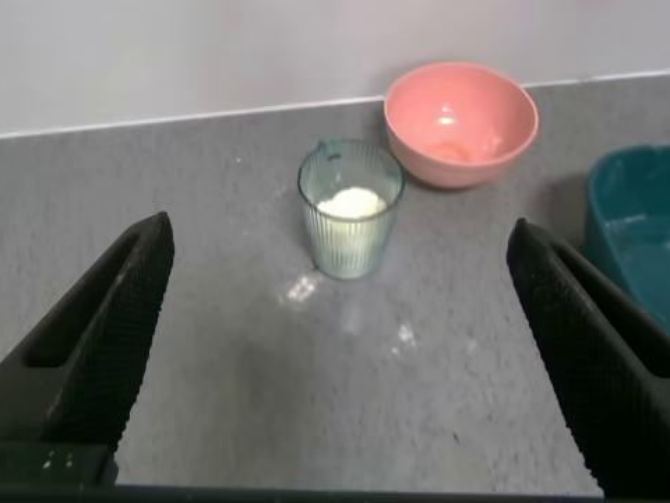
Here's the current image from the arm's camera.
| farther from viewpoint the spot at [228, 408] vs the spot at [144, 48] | spot at [144, 48] |
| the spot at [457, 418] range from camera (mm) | 366 |
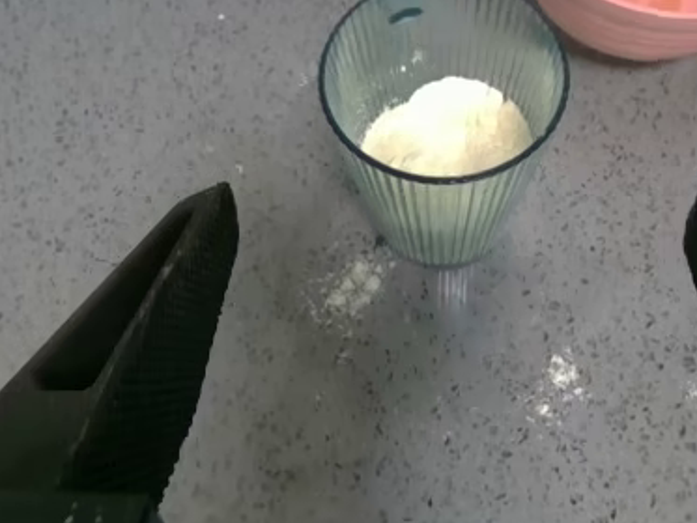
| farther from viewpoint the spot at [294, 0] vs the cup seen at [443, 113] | spot at [294, 0] |
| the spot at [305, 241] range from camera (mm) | 302 |
